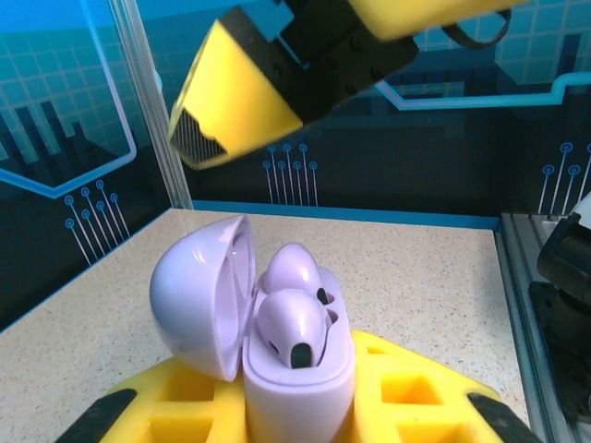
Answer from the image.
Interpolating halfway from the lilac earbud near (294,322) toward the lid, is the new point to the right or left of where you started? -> left
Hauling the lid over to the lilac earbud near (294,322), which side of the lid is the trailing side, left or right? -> left
